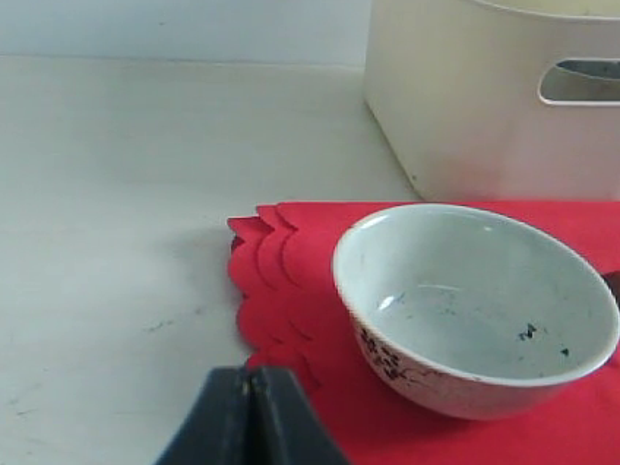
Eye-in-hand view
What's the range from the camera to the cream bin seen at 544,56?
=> ~39.1 cm.
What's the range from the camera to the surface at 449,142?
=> ~44.4 cm.
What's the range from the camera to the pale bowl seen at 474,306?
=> ~36.4 cm.
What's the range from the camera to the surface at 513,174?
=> ~44.2 cm.
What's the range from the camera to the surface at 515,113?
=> ~41.5 cm.
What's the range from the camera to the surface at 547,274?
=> ~34.4 cm.
